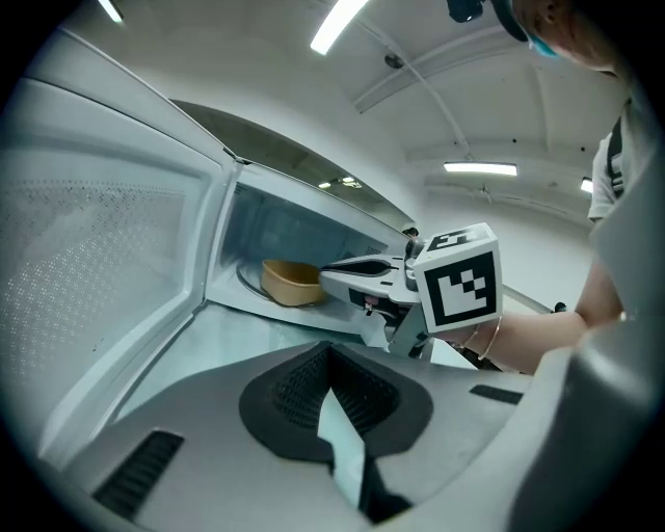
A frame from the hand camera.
- What's the distance from my viewpoint to point [358, 180]? (in mm)
- 2858 mm.
- Can you tell me whether point [370, 175] or point [307, 148] is closer to the camera?
- Point [307, 148].
- the depth at point [327, 195]? (in mm)
- 225 mm.
- I want to know how far point [406, 341] is from the camera. (in mm)
- 134 mm.
- Ranking point [342, 338] and point [272, 247] by distance from the camera, which comes out farther?
- Point [272, 247].
- how far away is point [272, 247] from point [342, 338]
(in mm)
- 345 mm.
